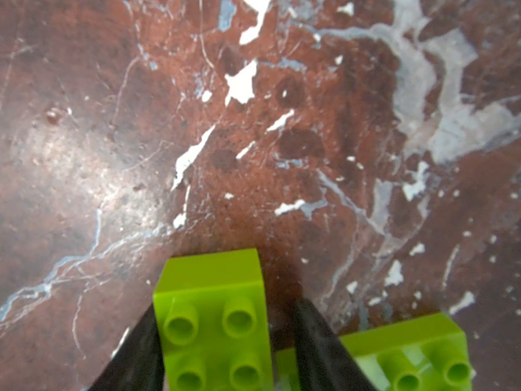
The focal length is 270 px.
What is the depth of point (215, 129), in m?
0.087
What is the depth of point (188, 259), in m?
0.090
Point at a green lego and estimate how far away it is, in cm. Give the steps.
Location: (208, 297)
Opposite edges: (159, 332), (266, 320)
Size in pixels = sqrt((266 - 159)^2 + (332 - 320)^2) = 108 px
Real size: about 3.0 cm
Depth = focal length * real size / size in pixels = 270 * 3.0 / 108 = 7.5 cm
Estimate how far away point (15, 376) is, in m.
0.102
